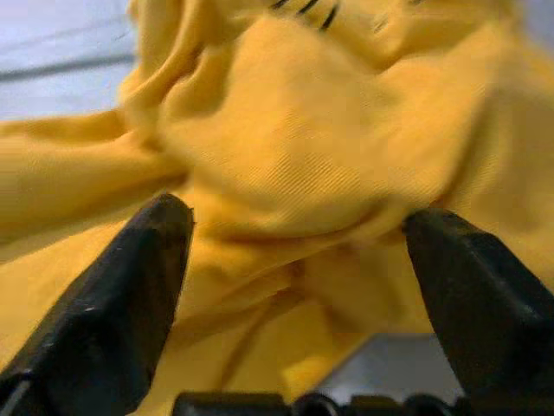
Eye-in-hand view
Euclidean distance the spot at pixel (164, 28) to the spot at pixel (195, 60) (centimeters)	1.8
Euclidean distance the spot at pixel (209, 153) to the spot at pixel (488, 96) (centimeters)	8.5
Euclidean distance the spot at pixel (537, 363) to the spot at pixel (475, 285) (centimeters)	1.6
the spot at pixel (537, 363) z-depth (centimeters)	6.0
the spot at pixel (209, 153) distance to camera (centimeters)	10.8
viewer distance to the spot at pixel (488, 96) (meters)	0.104
